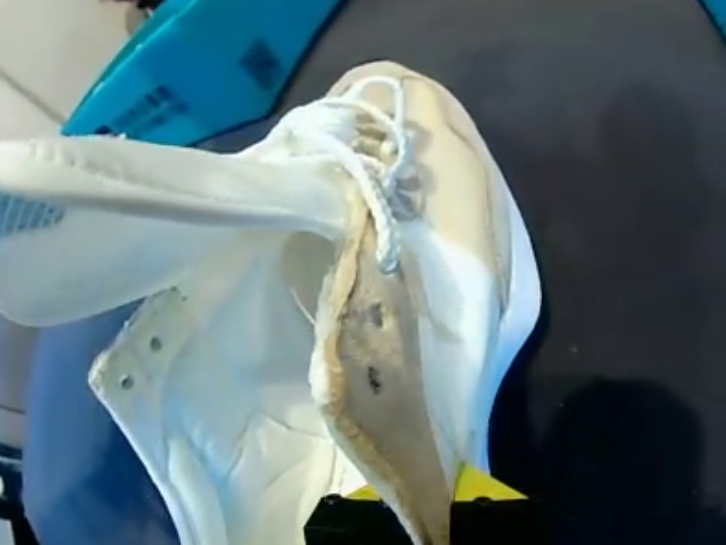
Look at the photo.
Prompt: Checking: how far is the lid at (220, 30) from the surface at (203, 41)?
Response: The direct distance between the lid at (220, 30) and the surface at (203, 41) works out to 0.021 m.

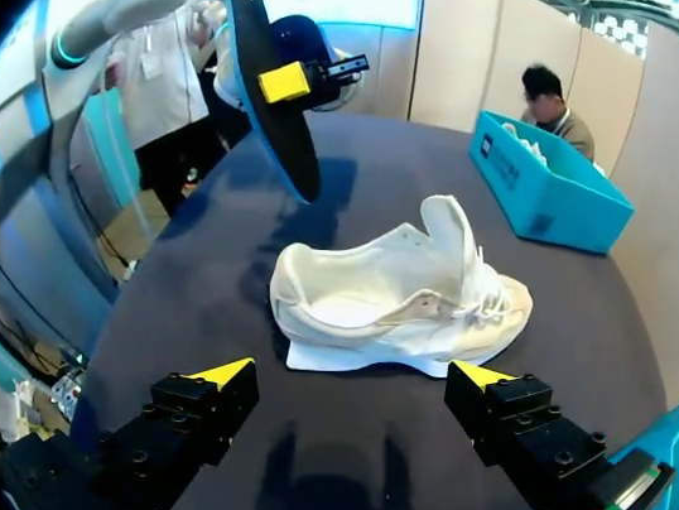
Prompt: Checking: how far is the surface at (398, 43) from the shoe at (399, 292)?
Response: The direct distance between the surface at (398, 43) and the shoe at (399, 292) works out to 1.894 m.

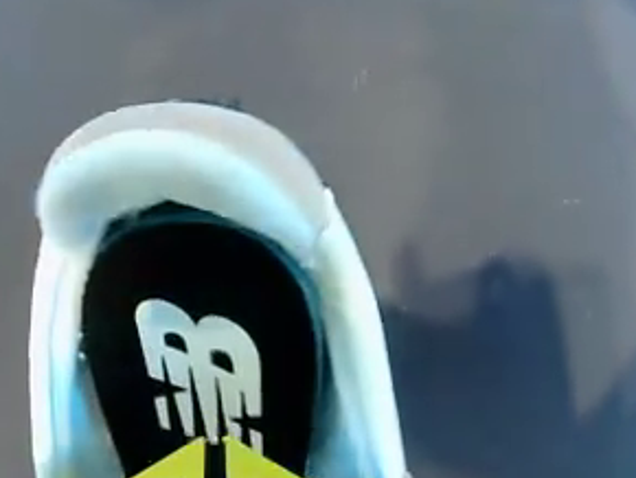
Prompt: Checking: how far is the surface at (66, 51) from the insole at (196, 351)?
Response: The direct distance between the surface at (66, 51) and the insole at (196, 351) works out to 0.165 m.

